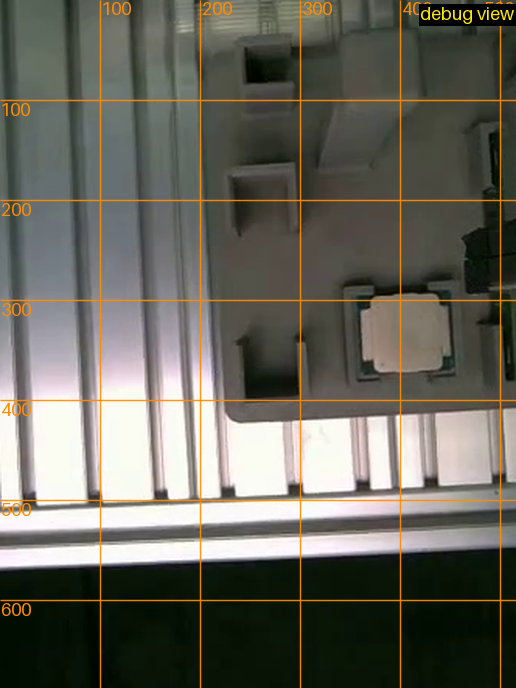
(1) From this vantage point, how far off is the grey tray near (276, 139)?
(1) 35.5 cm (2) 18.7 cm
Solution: 1
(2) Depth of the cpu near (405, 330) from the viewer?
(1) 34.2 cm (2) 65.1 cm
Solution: 1
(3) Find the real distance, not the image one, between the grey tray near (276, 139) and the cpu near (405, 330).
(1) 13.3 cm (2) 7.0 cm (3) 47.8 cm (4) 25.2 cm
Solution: 1
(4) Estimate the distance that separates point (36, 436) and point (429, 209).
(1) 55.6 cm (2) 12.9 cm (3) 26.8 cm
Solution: 3
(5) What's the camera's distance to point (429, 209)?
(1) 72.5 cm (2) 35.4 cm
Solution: 2
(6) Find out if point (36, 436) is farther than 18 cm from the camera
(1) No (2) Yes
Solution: 2
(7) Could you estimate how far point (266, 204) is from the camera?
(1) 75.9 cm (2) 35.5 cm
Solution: 2
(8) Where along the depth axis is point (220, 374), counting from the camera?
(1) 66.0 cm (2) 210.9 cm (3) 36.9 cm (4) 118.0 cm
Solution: 3
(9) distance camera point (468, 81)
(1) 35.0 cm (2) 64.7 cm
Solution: 1
